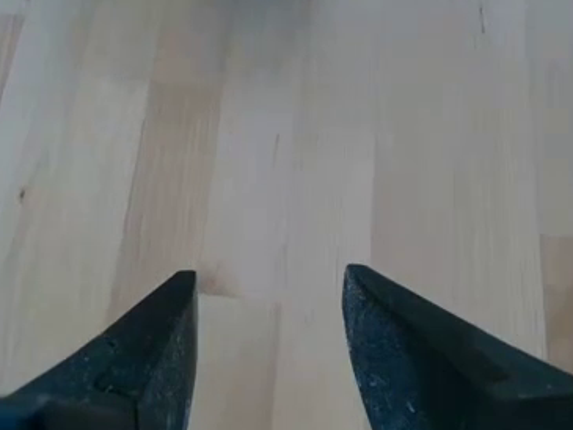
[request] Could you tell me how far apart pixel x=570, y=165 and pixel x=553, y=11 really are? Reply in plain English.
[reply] Pixel x=553, y=11 lies at a distance from pixel x=570, y=165 of about 109 mm.
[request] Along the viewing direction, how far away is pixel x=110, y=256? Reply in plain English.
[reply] Pixel x=110, y=256 appears at a camera distance of 276 mm.
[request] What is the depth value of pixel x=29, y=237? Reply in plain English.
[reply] In camera coordinates, pixel x=29, y=237 has a depth of 274 mm.
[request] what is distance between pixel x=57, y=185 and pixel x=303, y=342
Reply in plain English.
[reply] In the real scene, pixel x=57, y=185 and pixel x=303, y=342 are separated by 168 mm, point to point.
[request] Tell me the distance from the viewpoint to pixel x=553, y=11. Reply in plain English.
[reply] The scene depth at pixel x=553, y=11 is 354 mm.
